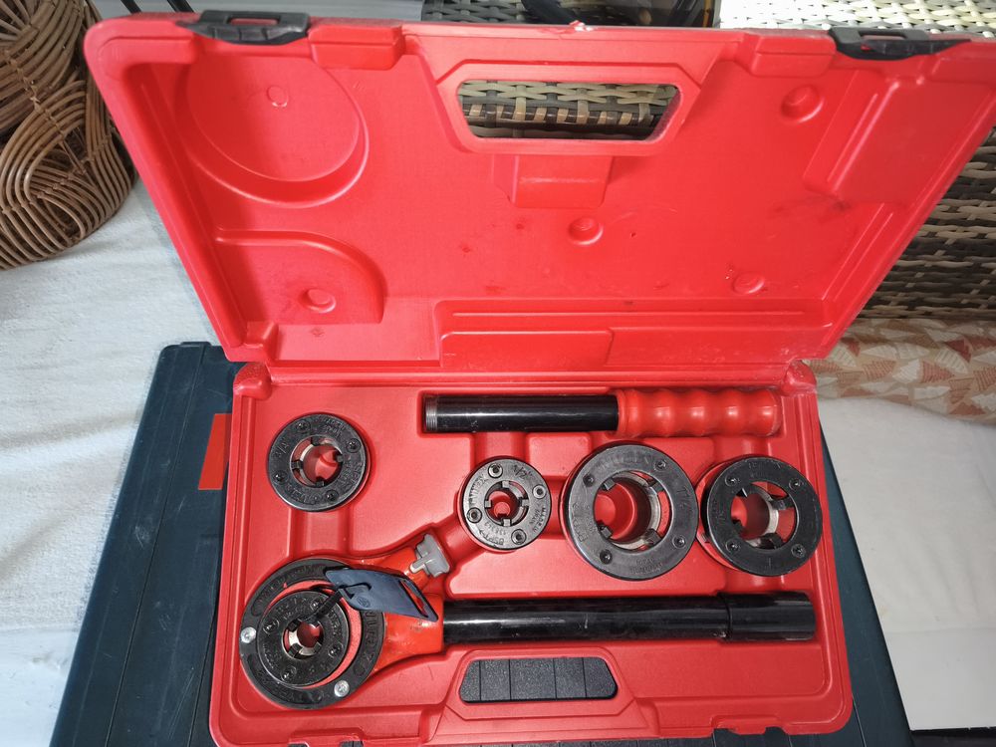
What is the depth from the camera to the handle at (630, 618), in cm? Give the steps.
Edge pixels: (443, 627), (816, 615)
Real size across the view ≈ 22.7 cm
Size in pixels = √((816 - 443)² + (627 - 615)²) = 373 px
Focal length ≈ 660 px
Distance from the camera = focal length × real size / size in pixels = 660 × 22.7 / 373 = 40.2 cm
